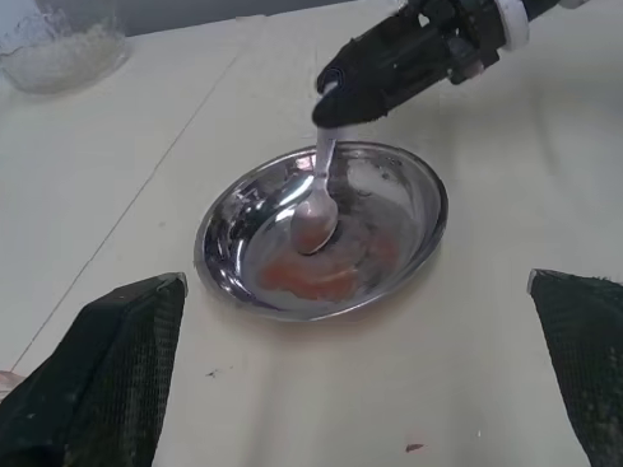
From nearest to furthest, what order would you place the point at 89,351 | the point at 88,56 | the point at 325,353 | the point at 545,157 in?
the point at 89,351
the point at 325,353
the point at 545,157
the point at 88,56

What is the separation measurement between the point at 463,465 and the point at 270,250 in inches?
6.23

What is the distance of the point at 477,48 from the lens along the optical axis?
24.9 centimetres

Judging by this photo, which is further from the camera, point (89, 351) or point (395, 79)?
point (395, 79)

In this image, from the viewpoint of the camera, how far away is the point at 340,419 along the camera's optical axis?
213 millimetres

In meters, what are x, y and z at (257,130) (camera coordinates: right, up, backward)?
(-0.045, 0.085, -0.422)

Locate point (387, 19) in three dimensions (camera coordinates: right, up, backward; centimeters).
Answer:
(4.0, 11.1, -26.3)

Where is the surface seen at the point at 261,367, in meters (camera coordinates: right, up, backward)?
(-0.024, -0.065, -0.243)

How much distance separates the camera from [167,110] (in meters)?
0.503

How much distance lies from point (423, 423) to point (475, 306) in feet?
0.210

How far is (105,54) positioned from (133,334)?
24.89 inches

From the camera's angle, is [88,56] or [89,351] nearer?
[89,351]

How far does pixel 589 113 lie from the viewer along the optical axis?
327 mm

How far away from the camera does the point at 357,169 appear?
31.3 centimetres

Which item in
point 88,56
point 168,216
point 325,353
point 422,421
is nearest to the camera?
point 422,421

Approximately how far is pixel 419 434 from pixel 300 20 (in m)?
0.532

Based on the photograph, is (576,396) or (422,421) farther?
(422,421)

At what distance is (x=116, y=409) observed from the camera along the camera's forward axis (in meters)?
0.068

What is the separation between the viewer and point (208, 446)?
0.219 m

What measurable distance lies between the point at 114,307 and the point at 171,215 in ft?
0.961

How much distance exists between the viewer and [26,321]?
0.312 meters

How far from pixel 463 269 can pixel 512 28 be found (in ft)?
0.390

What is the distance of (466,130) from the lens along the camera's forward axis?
1.130 feet
